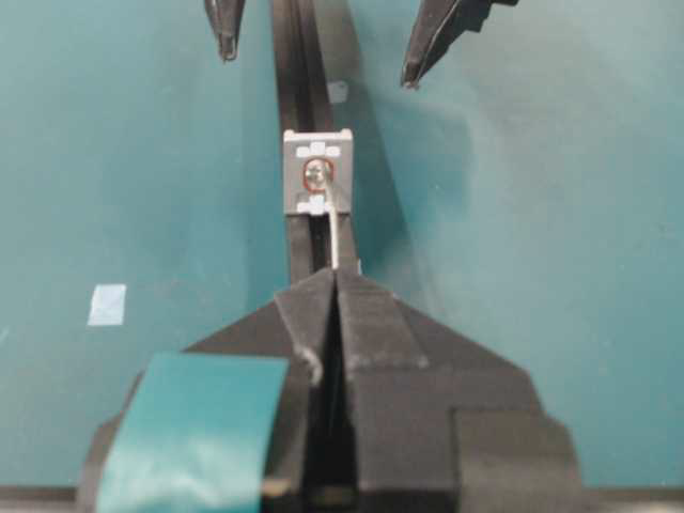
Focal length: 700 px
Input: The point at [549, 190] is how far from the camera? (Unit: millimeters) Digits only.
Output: 279
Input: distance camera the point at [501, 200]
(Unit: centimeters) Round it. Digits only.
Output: 27
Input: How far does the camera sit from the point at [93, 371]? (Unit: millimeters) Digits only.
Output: 206
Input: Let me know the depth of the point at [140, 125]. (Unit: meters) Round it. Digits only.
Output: 0.29
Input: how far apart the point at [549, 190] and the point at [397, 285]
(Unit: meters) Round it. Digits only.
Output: 0.08
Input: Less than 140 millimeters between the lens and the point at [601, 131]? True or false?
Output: False
